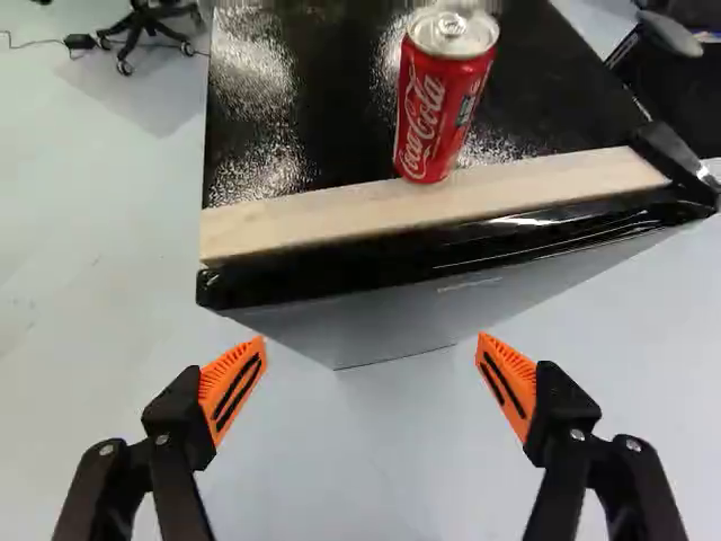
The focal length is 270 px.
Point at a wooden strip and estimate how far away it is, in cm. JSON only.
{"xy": [303, 220], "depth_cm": 22.3}
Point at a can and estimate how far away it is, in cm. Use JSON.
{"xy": [445, 103], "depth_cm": 17.0}
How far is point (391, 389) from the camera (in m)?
0.907
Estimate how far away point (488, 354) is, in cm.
16.3
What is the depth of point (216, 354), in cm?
94.2
